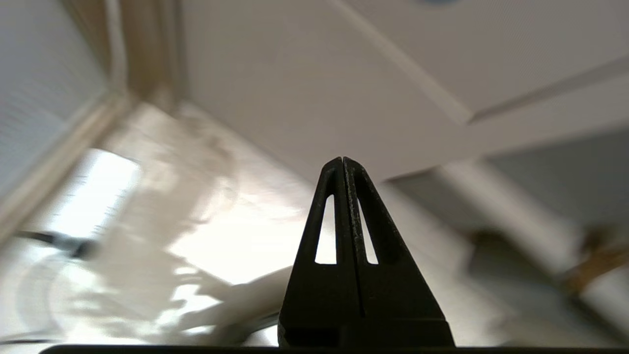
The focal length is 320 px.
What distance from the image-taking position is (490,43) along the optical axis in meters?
0.25

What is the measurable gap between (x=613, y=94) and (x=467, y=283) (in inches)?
32.35

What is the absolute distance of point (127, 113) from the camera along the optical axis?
67.8cm

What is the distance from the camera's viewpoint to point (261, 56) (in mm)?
400

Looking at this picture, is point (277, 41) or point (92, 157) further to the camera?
point (92, 157)

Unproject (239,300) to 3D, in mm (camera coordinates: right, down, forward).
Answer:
(-184, 287, 772)

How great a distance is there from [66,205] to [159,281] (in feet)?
0.84

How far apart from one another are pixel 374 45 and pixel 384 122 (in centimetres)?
11.7

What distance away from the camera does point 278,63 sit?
0.40 metres

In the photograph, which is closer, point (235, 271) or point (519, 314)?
point (235, 271)

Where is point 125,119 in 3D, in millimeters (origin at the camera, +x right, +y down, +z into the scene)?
(-409, -135, 683)

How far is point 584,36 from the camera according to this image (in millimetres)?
206

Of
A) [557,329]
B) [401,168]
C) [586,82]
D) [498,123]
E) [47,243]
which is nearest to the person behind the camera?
[586,82]

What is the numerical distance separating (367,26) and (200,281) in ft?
2.20

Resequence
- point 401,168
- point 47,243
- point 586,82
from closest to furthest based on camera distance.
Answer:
point 586,82 → point 401,168 → point 47,243

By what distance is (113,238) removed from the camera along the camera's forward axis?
0.70 meters

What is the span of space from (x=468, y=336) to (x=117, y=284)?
0.96m

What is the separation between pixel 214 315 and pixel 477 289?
28.94 inches

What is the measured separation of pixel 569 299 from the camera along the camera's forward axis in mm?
665

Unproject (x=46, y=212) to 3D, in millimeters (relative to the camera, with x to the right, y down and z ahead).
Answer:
(-561, 64, 661)

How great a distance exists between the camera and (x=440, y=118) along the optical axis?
0.34m

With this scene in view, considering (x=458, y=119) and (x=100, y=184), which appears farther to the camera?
(x=100, y=184)

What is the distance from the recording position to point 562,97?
0.807 feet
